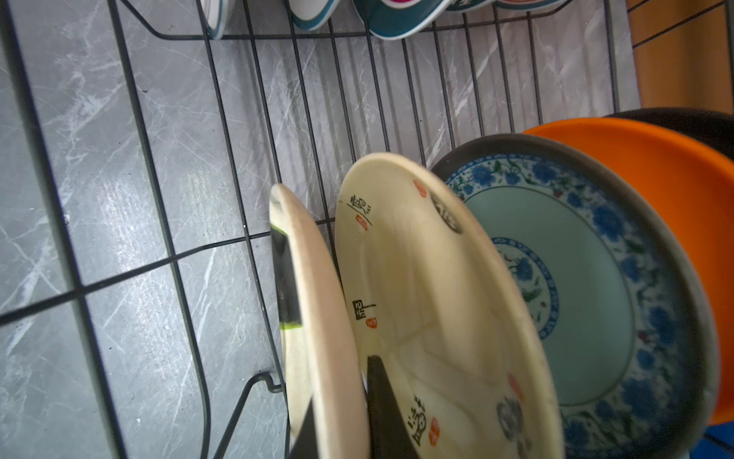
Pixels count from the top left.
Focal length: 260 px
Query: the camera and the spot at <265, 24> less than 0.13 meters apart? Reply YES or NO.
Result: NO
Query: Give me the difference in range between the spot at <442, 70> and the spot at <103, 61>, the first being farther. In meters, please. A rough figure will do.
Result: 0.05 meters
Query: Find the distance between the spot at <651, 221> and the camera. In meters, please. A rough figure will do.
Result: 0.08 meters
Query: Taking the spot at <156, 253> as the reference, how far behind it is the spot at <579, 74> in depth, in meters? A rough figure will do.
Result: 0.07 meters
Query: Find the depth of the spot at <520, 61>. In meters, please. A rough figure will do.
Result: 0.23 meters
